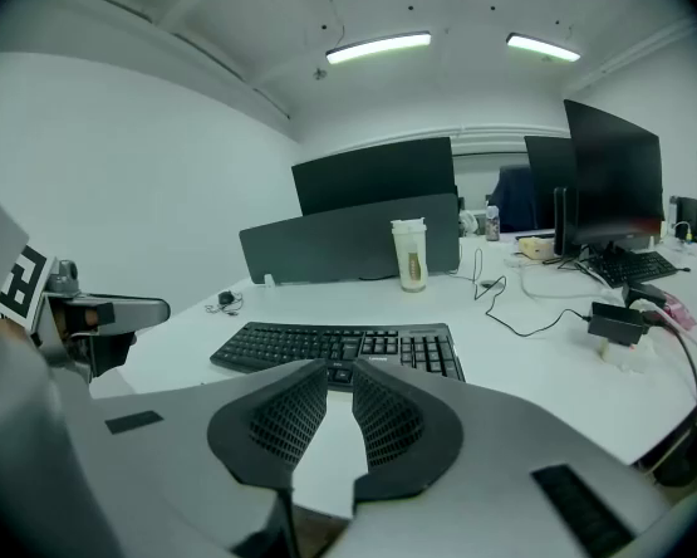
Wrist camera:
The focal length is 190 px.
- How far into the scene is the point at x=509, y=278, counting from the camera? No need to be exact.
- 46cm.
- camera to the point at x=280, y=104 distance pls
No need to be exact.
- 247cm.
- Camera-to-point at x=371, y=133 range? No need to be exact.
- 266cm.
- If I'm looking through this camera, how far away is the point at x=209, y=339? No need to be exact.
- 42cm.
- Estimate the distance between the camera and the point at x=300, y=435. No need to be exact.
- 8cm.
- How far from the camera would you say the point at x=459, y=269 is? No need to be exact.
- 60cm.
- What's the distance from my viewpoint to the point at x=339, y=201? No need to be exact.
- 70cm.
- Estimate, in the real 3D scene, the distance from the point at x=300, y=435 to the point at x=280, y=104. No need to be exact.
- 412cm.
